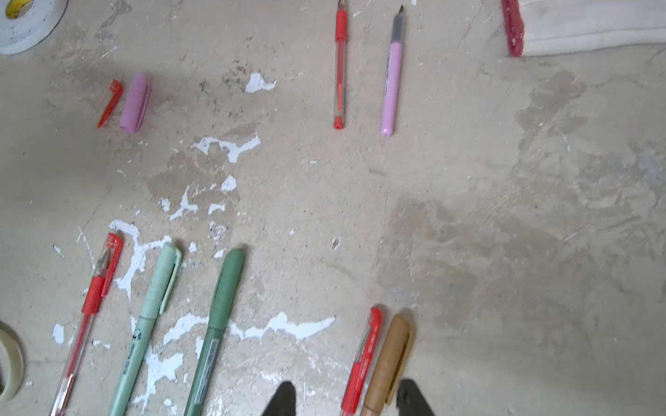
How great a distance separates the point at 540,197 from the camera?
22.3 cm

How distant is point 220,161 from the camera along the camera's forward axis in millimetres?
293

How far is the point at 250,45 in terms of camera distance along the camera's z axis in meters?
0.33

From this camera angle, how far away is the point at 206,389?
0.758 feet

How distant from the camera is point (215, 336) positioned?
0.773ft

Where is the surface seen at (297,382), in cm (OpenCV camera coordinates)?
(-2.5, 11.7, 22.3)

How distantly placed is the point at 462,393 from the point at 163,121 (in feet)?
1.12

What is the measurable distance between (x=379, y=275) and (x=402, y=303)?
0.081 feet

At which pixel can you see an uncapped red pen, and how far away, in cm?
(339, 64), 28.8 cm

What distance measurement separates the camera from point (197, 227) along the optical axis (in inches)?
10.94

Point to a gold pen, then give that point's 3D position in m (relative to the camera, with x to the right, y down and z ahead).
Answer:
(382, 374), at (0.033, 0.102, 0.201)

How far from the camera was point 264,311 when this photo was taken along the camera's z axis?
0.24m

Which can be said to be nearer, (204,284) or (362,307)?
(362,307)

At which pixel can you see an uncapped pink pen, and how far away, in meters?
[393,78], 0.266 meters

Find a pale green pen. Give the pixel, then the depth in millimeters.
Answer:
[143, 334], 249 millimeters

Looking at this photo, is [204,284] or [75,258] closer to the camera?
[204,284]

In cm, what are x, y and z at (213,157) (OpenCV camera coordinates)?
(-10.9, -4.3, 29.6)

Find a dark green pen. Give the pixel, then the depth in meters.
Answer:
[211, 344], 0.233 meters

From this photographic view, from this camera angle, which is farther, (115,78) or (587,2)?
(115,78)

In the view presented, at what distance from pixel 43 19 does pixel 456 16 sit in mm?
474

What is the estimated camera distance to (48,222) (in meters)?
0.32

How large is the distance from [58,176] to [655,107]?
20.74 inches
